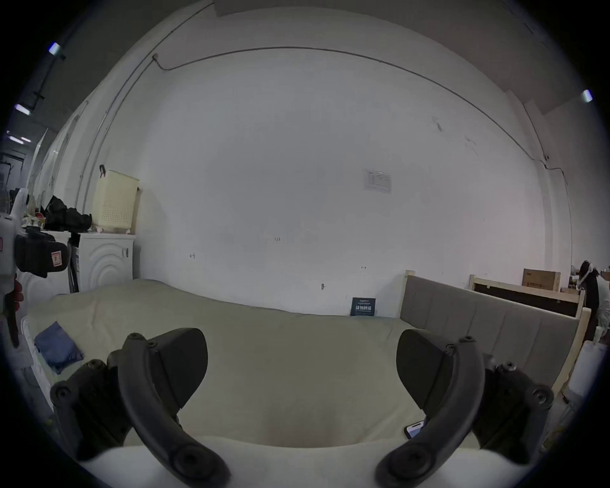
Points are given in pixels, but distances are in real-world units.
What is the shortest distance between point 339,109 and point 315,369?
1.720 metres

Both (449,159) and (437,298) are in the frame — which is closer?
(437,298)

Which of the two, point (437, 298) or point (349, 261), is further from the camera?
point (349, 261)

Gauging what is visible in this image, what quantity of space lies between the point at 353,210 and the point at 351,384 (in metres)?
1.037

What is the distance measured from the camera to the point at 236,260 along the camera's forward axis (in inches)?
46.42

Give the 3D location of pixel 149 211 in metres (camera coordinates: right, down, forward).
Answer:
(-1.347, -0.286, 1.167)

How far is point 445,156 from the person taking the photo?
1.242 metres

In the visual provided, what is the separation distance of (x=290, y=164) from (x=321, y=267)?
0.752 metres

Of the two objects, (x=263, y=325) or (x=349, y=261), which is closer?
(x=263, y=325)

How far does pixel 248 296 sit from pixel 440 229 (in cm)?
158.3

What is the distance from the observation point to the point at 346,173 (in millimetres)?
1209

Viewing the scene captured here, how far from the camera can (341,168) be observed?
1208 millimetres

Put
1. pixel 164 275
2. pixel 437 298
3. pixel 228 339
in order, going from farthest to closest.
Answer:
pixel 164 275 > pixel 437 298 > pixel 228 339

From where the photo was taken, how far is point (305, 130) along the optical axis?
1202mm

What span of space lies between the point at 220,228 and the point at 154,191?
793 mm

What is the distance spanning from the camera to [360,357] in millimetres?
616

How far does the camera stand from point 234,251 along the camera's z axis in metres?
1.180

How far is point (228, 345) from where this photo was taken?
0.597 meters

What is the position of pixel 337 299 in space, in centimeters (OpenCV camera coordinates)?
(22.1, 38.0, 119.3)

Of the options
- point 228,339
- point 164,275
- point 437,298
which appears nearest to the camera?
point 228,339

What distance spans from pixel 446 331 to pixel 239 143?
175.6 centimetres

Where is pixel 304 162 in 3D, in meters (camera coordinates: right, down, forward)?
(-0.002, -0.585, 1.200)

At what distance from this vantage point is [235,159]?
118.4cm
